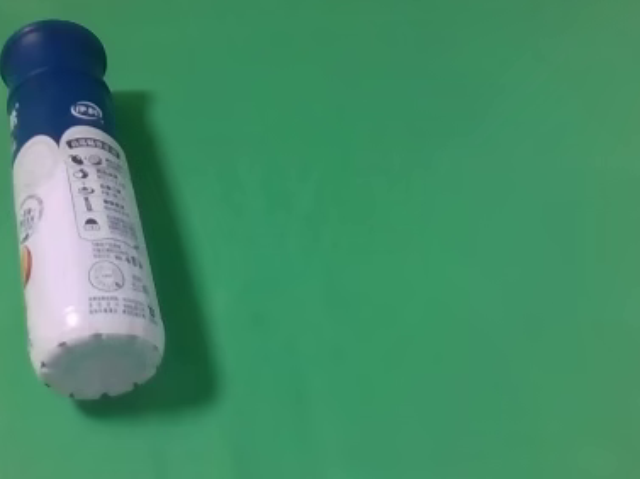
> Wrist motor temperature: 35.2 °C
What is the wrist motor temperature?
35.2 °C
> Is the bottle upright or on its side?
On its side
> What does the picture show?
A white and blue bottle with printed labelling lies on a plain green surface, at the left of the view.
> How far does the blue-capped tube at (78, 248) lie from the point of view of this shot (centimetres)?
37.9 cm
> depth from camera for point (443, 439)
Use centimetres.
40.2 cm
